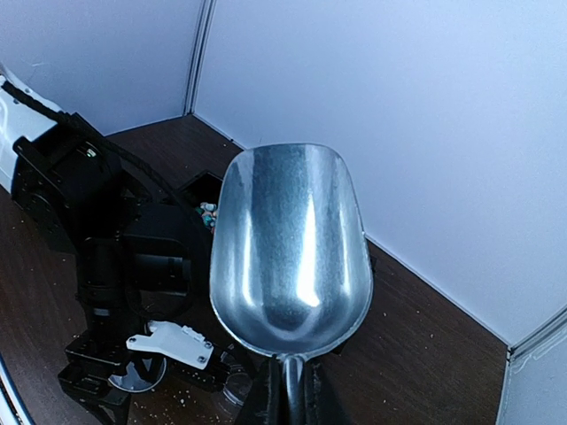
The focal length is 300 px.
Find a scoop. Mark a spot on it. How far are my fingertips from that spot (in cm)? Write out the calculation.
Where the fingertips would meet: at (292, 371), depth ~ 9.2 cm
Scoop: at (292, 274), depth ~ 11.9 cm
Forward = object depth - fingertip depth = 11.9 - 9.2 = 2.7 cm
Right of the fingertips ~ 0.0 cm
Down from the fingertips ~ -2.9 cm
Distance = sqrt(forward**2 + right**2 + down**2) = sqrt(2.7**2 + 0.0**2 + (-2.9)**2) = 4.0 cm
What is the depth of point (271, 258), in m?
0.122
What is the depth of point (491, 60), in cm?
40.8
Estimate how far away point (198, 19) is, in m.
0.739
